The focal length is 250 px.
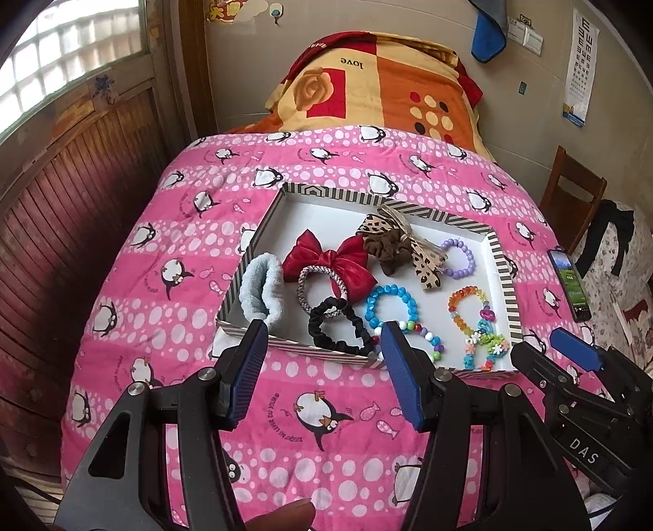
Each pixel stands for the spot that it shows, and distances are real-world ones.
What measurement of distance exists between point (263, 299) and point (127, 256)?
0.804 ft

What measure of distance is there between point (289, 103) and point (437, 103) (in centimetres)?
36.2

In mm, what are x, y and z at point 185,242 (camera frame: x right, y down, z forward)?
(-192, -35, 313)

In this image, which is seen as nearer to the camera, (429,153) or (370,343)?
(370,343)

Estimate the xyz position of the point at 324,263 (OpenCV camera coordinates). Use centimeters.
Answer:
(0.1, -0.5, 28.4)

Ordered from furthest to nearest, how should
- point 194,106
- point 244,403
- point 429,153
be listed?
1. point 194,106
2. point 429,153
3. point 244,403

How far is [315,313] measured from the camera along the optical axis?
24.4cm

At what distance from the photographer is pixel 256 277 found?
236 mm

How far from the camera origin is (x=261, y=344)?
4.25 inches

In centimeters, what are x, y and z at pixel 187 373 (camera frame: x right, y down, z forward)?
(-13.9, 10.9, 21.6)

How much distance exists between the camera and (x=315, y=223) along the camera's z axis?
34.8cm

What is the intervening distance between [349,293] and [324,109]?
0.424 meters

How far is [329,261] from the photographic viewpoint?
28.3 cm

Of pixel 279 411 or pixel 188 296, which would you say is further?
pixel 188 296

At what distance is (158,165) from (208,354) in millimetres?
565

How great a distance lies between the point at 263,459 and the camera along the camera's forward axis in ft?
0.570

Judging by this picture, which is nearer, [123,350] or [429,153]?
[123,350]

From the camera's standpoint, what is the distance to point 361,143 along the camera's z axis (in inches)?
17.49

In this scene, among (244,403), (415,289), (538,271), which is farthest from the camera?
(538,271)

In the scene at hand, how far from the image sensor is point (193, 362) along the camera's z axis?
8.80 inches

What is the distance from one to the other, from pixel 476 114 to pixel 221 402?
2.855 feet

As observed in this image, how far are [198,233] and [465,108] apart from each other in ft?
2.257

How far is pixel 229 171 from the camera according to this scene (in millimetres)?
401
